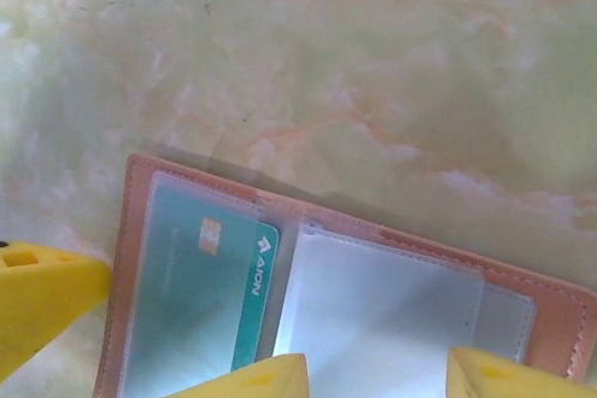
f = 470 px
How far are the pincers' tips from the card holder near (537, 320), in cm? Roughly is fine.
5 cm

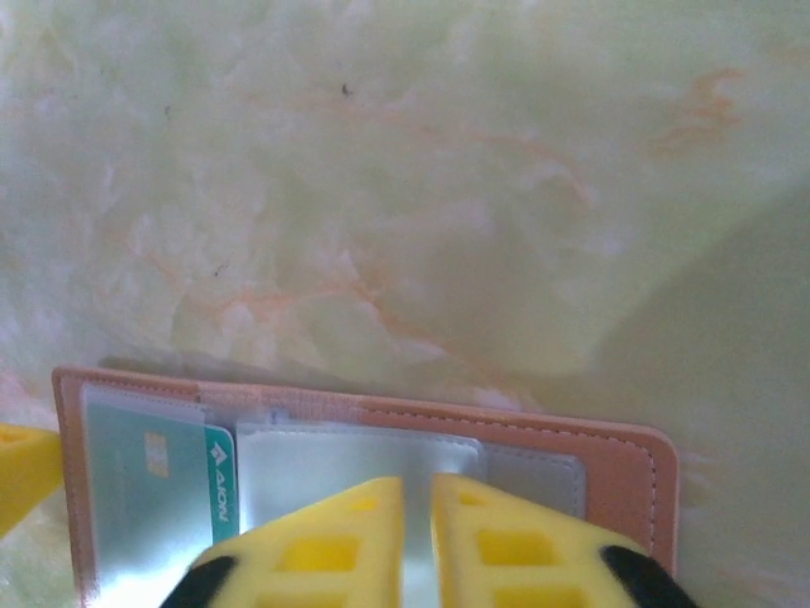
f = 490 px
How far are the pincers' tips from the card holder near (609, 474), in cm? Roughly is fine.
3 cm

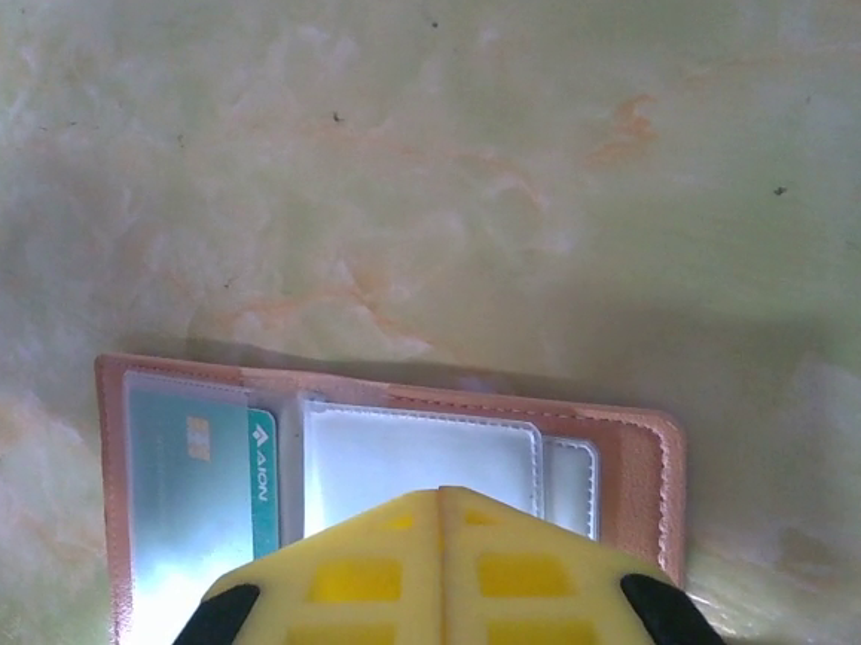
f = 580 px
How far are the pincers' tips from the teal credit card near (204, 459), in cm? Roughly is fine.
8 cm

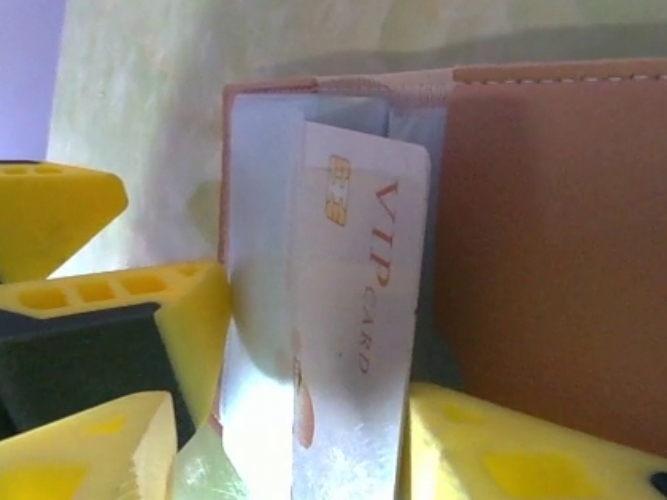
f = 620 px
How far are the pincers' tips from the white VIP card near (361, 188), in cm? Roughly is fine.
4 cm

